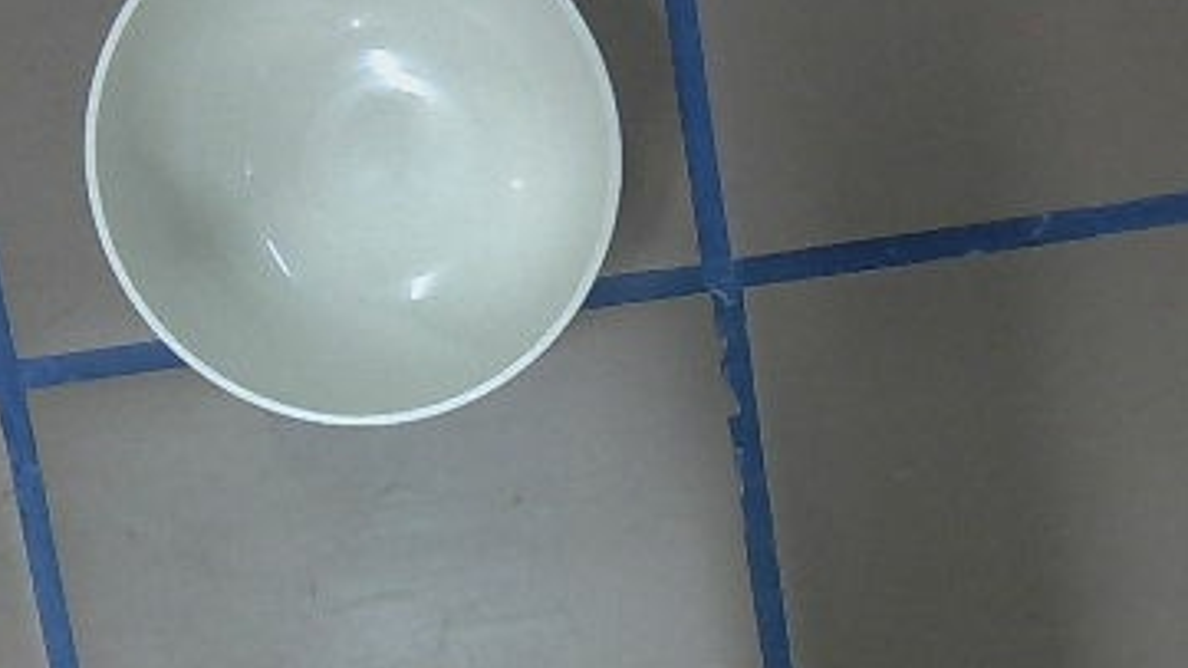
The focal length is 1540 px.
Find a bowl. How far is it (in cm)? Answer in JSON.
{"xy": [353, 139], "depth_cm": 49.7}
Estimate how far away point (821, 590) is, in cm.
52.1
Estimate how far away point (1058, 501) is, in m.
0.514
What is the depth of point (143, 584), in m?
0.525
